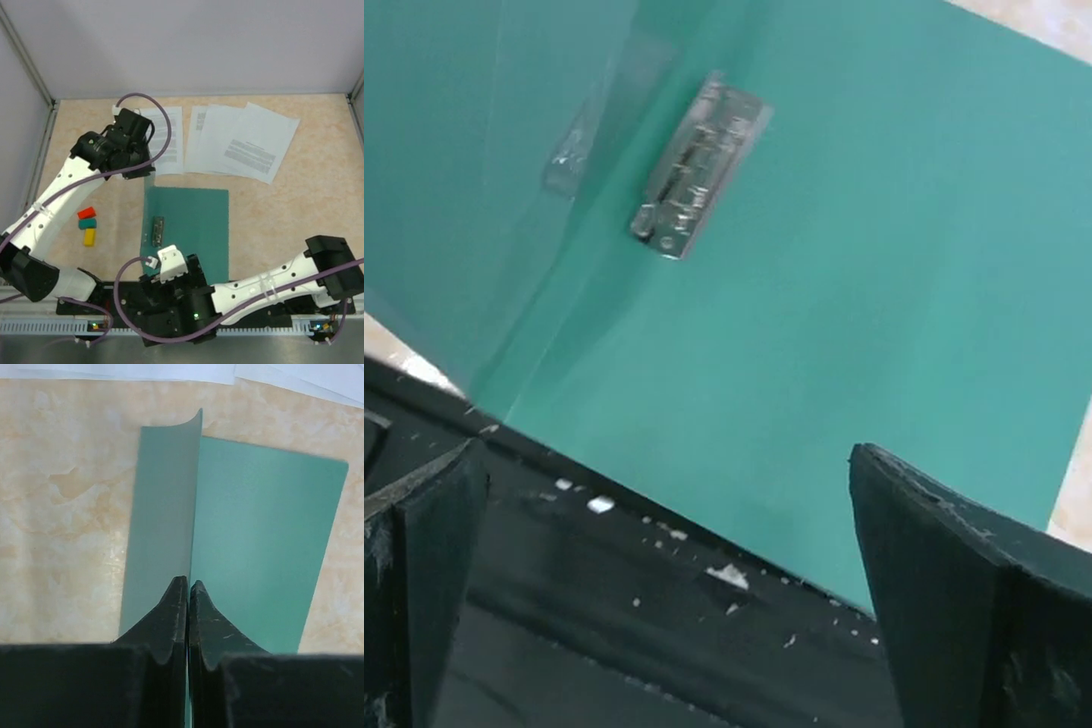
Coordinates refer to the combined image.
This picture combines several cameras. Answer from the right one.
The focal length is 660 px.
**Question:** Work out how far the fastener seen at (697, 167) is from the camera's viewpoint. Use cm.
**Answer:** About 32.5 centimeters.

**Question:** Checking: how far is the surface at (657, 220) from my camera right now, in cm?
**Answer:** About 31.4 centimeters.

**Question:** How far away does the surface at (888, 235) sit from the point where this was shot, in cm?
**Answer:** About 32.5 centimeters.

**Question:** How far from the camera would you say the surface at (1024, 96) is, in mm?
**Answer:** About 356 millimeters.

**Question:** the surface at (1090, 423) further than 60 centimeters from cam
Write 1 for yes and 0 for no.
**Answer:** 0

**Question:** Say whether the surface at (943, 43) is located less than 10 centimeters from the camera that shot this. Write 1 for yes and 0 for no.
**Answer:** 0

